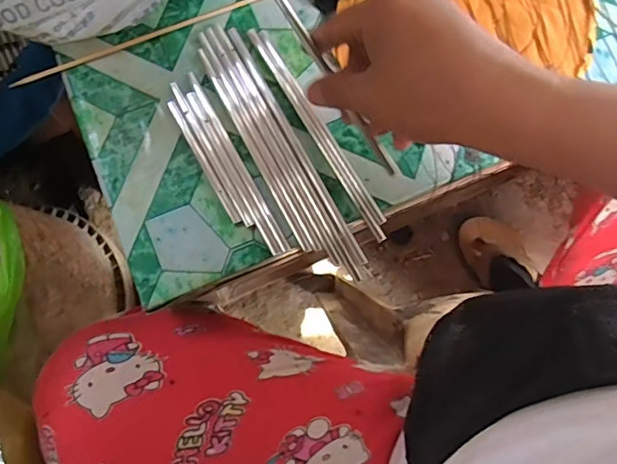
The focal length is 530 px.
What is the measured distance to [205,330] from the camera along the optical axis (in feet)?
1.310

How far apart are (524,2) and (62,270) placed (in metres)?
0.527

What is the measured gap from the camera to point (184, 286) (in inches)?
13.30

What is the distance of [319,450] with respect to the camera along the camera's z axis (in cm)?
37.5

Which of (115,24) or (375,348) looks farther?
(375,348)

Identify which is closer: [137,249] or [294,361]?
[137,249]

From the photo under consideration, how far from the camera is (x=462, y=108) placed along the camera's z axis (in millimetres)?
235

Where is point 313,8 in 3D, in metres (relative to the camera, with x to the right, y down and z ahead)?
(0.003, -0.161, 0.371)

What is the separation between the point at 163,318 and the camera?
1.311 ft

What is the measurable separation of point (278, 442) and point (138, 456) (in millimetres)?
92

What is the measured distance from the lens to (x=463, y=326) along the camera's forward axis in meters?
0.417

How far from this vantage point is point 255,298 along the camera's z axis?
921 mm

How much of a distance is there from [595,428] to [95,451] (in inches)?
11.43

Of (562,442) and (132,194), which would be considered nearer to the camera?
(562,442)

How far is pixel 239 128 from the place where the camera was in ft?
1.157

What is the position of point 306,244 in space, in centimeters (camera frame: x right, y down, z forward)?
(-0.2, 0.7, 34.5)

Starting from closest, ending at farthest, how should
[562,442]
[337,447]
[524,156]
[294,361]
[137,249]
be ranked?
[524,156], [562,442], [137,249], [337,447], [294,361]

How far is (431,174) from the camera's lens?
36.1 cm

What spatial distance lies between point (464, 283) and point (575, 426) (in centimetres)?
65.7

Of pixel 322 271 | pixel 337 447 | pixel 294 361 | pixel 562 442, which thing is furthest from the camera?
pixel 322 271

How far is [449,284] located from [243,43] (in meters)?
0.698

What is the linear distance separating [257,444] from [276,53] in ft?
0.872

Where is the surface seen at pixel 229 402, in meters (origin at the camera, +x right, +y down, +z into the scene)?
(-0.055, 0.115, 0.364)
